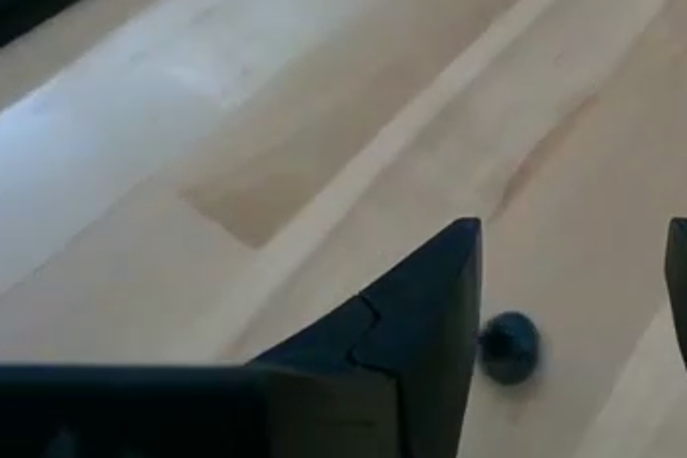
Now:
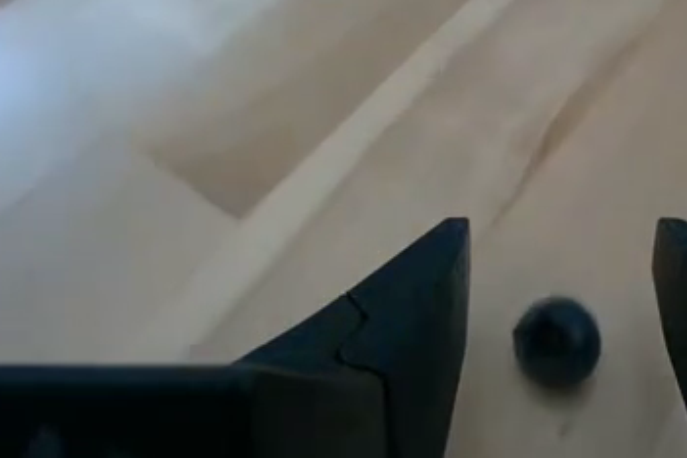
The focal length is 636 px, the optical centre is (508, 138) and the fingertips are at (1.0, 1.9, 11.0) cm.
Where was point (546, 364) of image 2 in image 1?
[497, 365]
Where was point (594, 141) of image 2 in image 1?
[553, 183]
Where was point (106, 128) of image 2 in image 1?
[144, 175]
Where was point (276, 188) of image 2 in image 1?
[288, 223]
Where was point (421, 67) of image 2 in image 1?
[413, 119]
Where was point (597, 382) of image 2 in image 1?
[546, 380]
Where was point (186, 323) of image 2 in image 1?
[208, 339]
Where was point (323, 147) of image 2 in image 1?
[328, 189]
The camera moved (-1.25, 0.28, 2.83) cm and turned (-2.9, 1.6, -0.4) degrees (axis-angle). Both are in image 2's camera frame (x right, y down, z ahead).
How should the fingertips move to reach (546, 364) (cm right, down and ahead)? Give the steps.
In image 1: (497, 365)
Lens distortion: small
Without the rotation = (497, 365) rotated by (2.9, -1.6, 0.4) degrees = (478, 329)
Parallax in x = 478 - 546 = -68 px
Pixels from centre = 478 - 508 = -30 px
Depth = (focal length × move right - pixels from centre × move ahead) / parallax = (636 × (-1.25) - (-30) × 2.83) / (-68) = (-795 - (-84.9)) / (-68) = -710.1 / (-68) = 10.4 cm
Right of the camera = (x - centre x) × depth / focal length = (546 - 508) × 10.4 / 636 = 0.6 cm
Down from the camera = (y - centre y) × depth / focal length = (364 - 138) × 10.4 / 636 = 3.7 cm
From the fingertips = (right, down, depth) - fingertips = (0.6, 3.7, 10.4) - (1.0, 1.9, 11.0) = (-0.4, 1.8, -0.6) cm
Would closing now pinch that exact spot? maybe
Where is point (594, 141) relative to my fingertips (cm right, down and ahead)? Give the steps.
In image 1: (553, 183)
Lens distortion: small
Without the rotation = (553, 183) rotated by (2.9, -1.6, 0.4) degrees = (535, 151)
Parallax in x = 535 - 594 = -59 px
Pixels from centre = 535 - 508 = 27 px
Depth = (focal length × move right - pixels from centre × move ahead) / parallax = (636 × (-1.25) - 27 × 2.83) / (-59) = (-795 - 76.41) / (-59) = -871.41 / (-59) = 14.8 cm
Right of the camera = (x - centre x) × depth / focal length = (594 - 508) × 14.8 / 636 = 2.0 cm
Down from the camera = (y - centre y) × depth / focal length = (141 - 138) × 14.8 / 636 = 0.1 cm
From the fingertips = (right, down, depth) - fingertips = (2.0, 0.1, 14.8) - (1.0, 1.9, 11.0) = (1.0, -1.8, 3.8) cm
Would closing now pinch that exact spot? no
